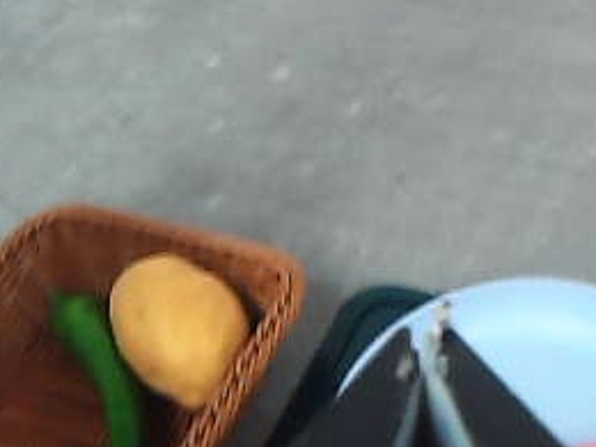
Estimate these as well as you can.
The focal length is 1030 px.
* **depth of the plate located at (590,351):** 537 millimetres
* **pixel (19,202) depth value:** 747 millimetres
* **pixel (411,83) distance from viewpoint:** 745 millimetres
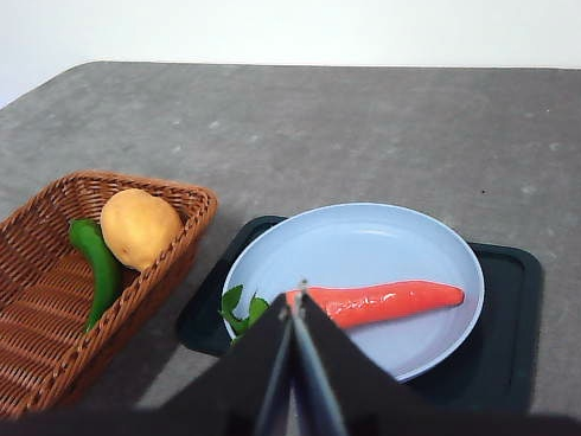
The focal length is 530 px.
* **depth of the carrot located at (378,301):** 389 millimetres
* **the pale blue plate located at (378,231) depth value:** 473 millimetres
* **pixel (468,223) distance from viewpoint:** 488 millimetres
